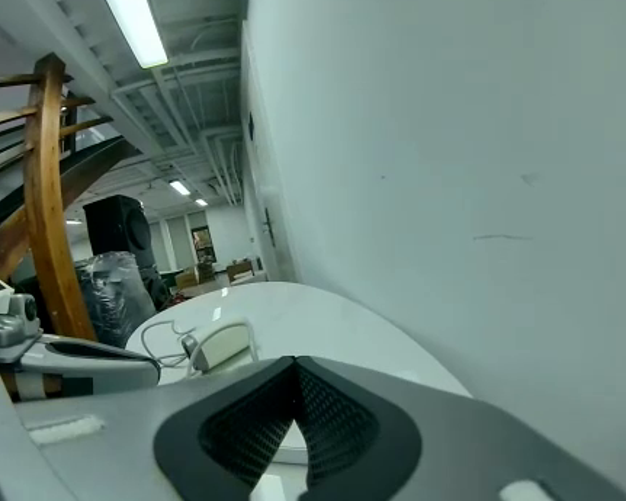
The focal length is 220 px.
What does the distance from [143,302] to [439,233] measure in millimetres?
1949

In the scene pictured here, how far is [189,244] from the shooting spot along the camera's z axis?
387.8 centimetres

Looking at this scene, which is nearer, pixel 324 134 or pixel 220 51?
pixel 324 134

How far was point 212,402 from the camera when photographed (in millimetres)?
60

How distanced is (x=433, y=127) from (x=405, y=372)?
294 millimetres

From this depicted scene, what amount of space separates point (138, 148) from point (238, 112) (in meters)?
1.261

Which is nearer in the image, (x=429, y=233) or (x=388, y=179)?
(x=429, y=233)

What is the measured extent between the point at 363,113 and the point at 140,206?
8.992 feet

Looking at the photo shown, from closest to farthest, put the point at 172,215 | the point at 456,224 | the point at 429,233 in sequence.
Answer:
the point at 456,224 → the point at 429,233 → the point at 172,215

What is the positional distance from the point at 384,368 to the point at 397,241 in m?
0.181

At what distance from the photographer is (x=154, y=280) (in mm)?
2187

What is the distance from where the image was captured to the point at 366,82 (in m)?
0.276

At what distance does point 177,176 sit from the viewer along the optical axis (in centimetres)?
316.9

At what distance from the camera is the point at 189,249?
3873 mm

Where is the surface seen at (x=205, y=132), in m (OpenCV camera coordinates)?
(-1.152, -1.285, 2.077)

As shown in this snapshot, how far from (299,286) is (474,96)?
654 mm

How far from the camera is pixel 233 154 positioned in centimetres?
284.9

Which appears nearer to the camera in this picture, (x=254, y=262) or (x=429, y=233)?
(x=429, y=233)

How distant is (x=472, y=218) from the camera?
19.6 centimetres

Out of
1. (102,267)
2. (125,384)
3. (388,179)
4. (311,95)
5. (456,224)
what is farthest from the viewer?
(102,267)

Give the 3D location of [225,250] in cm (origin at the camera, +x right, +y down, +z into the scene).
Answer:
(-161.9, -0.1, 392.3)

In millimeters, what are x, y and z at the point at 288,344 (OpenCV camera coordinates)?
(-43, 170, 377)

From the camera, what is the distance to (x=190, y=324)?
21.53 inches
